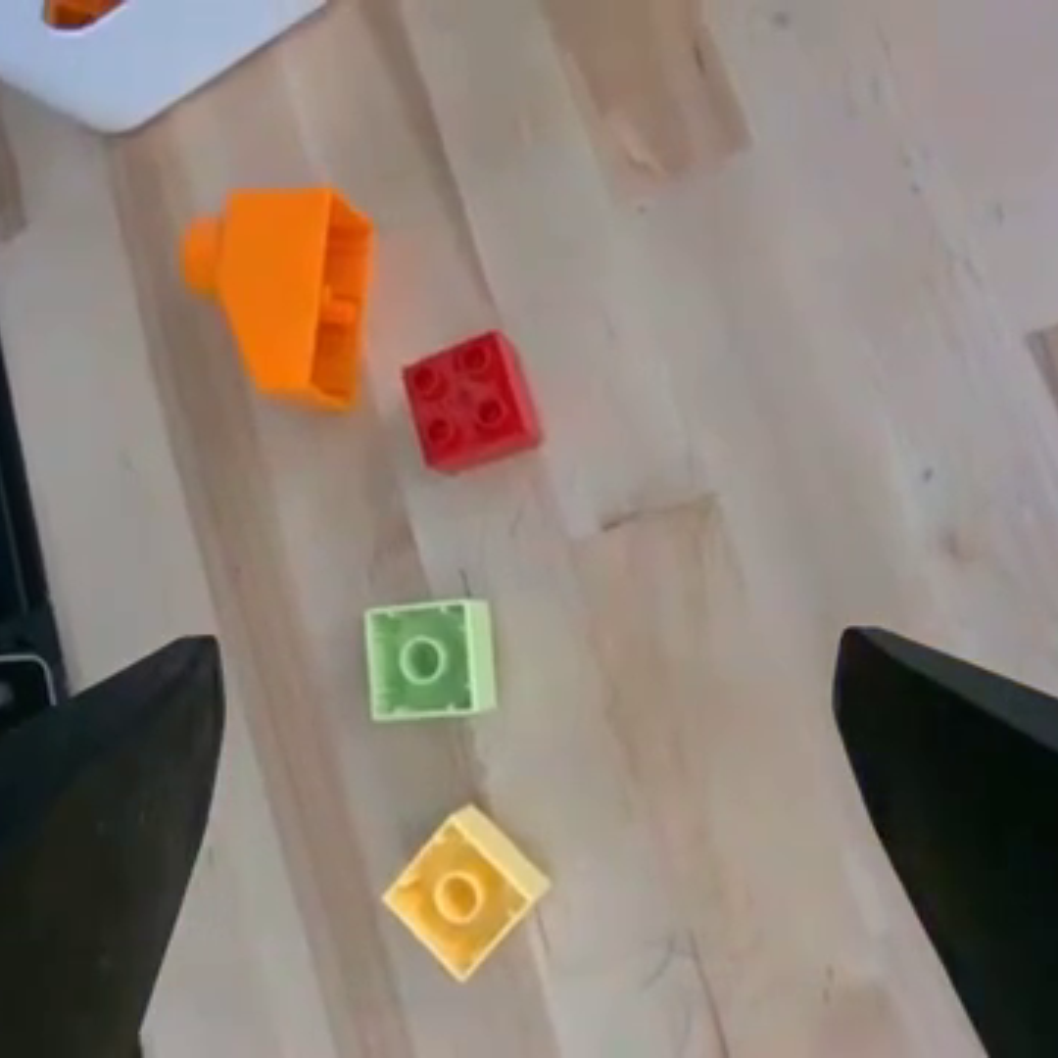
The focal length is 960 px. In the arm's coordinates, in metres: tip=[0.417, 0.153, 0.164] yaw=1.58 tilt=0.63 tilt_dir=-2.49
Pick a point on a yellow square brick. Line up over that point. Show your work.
Yellow square brick: at (462, 886)
Spot straight below the gripper: (745, 664)
Gap right in the image ~ -0.075 m
Gap up in the image ~ -0.059 m
Image right, in the arm's axes = (cos(yaw), sin(yaw)) = (cos(1.58), sin(1.58)) = (-0.009, 1.000)
Image up, in the arm's axes = (-sin(yaw), cos(yaw)) = (-1.000, -0.009)
Move = gap right * image right + gap up * image up = -0.075 * (-0.009, 1.000) + (-0.059) * (-1.000, -0.009) = (0.060, -0.074) m
Target = tip + move = (0.417, 0.153) + (0.060, -0.074) = (0.477, 0.079) m
Length of the move = sqrt(0.060**2 + (-0.074)**2) = 0.095 m
Lined up to begin with (within 0.02 m)? 0.095 >= 0.02, so no
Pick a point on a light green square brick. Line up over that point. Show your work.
Light green square brick: at (427, 656)
Spot straight below the gripper: (745, 664)
Gap right in the image ~ -0.084 m
Gap up in the image ~ 0.003 m
Image right, in the arm's axes = (cos(yaw), sin(yaw)) = (cos(1.58), sin(1.58)) = (-0.009, 1.000)
Image up, in the arm's axes = (-sin(yaw), cos(yaw)) = (-1.000, -0.009)
Move = gap right * image right + gap up * image up = -0.084 * (-0.009, 1.000) + 0.003 * (-1.000, -0.009) = (-0.002, -0.084) m
Target = tip + move = (0.417, 0.153) + (-0.002, -0.084) = (0.415, 0.069) m
Length of the move = sqrt((-0.002)**2 + (-0.084)**2) = 0.084 m
Lined up to begin with (within 0.02 m)? 0.084 >= 0.02, so no
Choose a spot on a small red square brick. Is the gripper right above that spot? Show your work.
Small red square brick: at (471, 401)
Spot straight below the gripper: (745, 664)
Gap right in the image ~ -0.070 m
Gap up in the image ~ 0.076 m
Image right, in the arm's axes = (cos(yaw), sin(yaw)) = (cos(1.58), sin(1.58)) = (-0.009, 1.000)
Image up, in the arm's axes = (-sin(yaw), cos(yaw)) = (-1.000, -0.009)
Move = gap right * image right + gap up * image up = -0.070 * (-0.009, 1.000) + 0.076 * (-1.000, -0.009) = (-0.075, -0.071) m
Target = tip + move = (0.417, 0.153) + (-0.075, -0.071) = (0.342, 0.082) m
Length of the move = sqrt((-0.075)**2 + (-0.071)**2) = 0.103 m
Lined up (within 0.02 m)? 0.103 >= 0.02, so no
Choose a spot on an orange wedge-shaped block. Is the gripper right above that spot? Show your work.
Orange wedge-shaped block: at (292, 286)
Spot straight below the gripper: (745, 664)
Gap right in the image ~ -0.121 m
Gap up in the image ~ 0.111 m
Image right, in the arm's axes = (cos(yaw), sin(yaw)) = (cos(1.58), sin(1.58)) = (-0.009, 1.000)
Image up, in the arm's axes = (-sin(yaw), cos(yaw)) = (-1.000, -0.009)
Move = gap right * image right + gap up * image up = -0.121 * (-0.009, 1.000) + 0.111 * (-1.000, -0.009) = (-0.110, -0.122) m
Target = tip + move = (0.417, 0.153) + (-0.110, -0.122) = (0.307, 0.031) m
Length of the move = sqrt((-0.110)**2 + (-0.122)**2) = 0.164 m
Lined up (within 0.02 m)? 0.164 >= 0.02, so no
